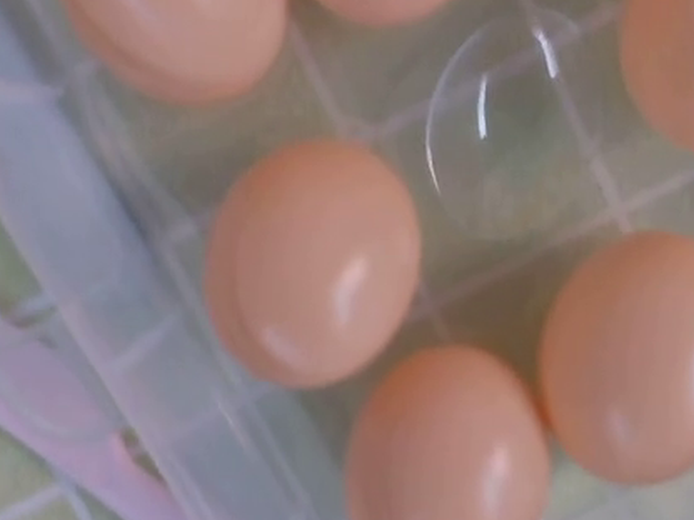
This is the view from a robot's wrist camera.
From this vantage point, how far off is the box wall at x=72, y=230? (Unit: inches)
8.4 inches
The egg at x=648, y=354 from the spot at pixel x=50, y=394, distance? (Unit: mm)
123 millimetres
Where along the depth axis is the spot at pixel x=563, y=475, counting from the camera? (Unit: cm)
21.5 centimetres
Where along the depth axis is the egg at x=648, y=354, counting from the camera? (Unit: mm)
181 millimetres
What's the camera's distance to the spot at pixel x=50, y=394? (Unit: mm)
217 millimetres
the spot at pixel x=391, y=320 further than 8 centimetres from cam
Yes
